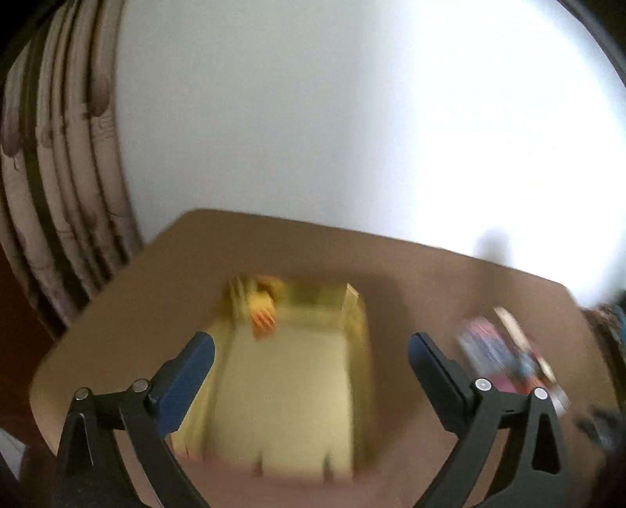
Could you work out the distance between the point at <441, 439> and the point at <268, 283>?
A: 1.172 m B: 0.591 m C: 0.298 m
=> C
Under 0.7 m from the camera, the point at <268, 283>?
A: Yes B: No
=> A
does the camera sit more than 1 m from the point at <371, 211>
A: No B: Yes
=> A
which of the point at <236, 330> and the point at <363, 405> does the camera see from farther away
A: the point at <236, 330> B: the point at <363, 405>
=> A
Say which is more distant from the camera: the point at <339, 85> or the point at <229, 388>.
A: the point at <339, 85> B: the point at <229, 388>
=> A
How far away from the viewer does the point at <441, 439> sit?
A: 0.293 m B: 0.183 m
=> B
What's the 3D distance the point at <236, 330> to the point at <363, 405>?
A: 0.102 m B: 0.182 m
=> B
